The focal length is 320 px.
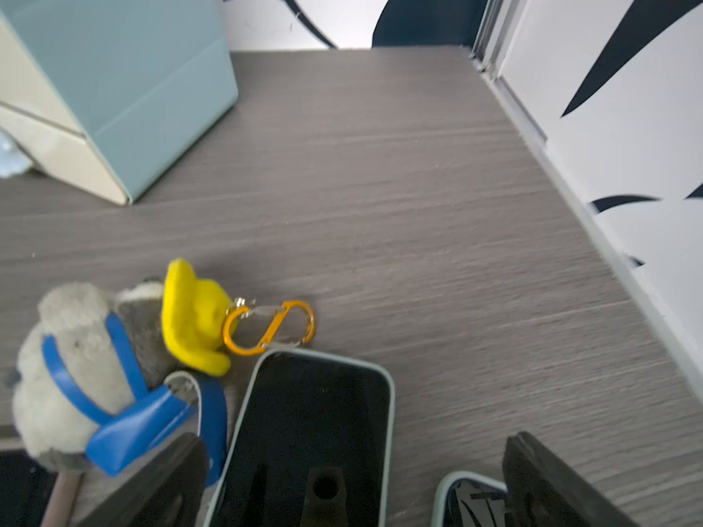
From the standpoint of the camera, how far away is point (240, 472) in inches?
5.51

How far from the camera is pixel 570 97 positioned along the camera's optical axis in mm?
307

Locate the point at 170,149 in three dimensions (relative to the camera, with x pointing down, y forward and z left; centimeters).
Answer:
(-7.7, 23.7, 12.9)

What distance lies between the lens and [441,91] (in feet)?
1.153

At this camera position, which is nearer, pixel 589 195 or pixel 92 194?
pixel 92 194

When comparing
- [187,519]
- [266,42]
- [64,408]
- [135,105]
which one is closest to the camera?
[187,519]

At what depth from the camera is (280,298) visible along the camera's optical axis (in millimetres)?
194

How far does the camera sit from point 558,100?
320 millimetres

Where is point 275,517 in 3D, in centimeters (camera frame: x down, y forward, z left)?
(9.8, 13.3, 3.1)

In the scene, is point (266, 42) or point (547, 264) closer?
point (547, 264)

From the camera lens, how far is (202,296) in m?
0.141

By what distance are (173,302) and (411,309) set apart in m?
0.126

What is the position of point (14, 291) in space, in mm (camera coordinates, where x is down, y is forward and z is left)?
(15, 193, 192)

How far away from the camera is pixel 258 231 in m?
0.221

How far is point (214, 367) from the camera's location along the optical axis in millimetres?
138

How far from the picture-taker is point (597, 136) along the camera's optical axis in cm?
28.3

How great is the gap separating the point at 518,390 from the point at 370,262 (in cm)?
11.2

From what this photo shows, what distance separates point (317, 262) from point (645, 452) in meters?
0.207

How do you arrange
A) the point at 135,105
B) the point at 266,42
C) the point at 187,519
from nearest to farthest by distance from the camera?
the point at 187,519 < the point at 135,105 < the point at 266,42

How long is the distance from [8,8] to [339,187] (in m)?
0.178

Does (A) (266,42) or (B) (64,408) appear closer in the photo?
(B) (64,408)

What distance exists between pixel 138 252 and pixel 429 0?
39.0 centimetres

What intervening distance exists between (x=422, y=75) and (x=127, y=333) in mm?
372
